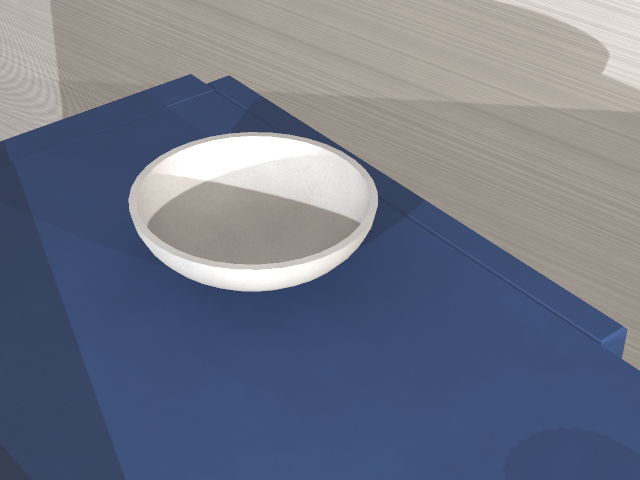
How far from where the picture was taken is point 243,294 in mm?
472

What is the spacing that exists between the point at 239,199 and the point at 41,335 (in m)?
0.100

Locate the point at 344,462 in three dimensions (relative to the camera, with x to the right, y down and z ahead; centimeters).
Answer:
(0.7, 6.8, 40.4)

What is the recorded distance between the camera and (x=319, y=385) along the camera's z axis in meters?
0.433

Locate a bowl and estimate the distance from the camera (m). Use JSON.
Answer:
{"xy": [253, 209], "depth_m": 0.508}

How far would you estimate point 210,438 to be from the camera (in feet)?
1.352

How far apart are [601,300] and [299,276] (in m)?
0.425

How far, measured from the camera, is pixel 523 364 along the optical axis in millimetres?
443

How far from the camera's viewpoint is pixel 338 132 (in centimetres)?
91.6

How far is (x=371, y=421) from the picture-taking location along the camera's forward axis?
0.419m

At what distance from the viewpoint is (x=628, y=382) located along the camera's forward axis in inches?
17.18

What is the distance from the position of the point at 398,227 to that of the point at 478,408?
0.103m

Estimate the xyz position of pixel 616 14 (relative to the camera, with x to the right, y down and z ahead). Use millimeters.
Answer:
(163, -124, 734)

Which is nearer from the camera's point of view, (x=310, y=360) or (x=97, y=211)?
(x=310, y=360)

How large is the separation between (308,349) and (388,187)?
105 mm

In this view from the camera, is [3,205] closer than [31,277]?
No

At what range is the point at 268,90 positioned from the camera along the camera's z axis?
94.2cm

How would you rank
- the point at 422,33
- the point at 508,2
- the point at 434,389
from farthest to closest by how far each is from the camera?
the point at 422,33, the point at 508,2, the point at 434,389
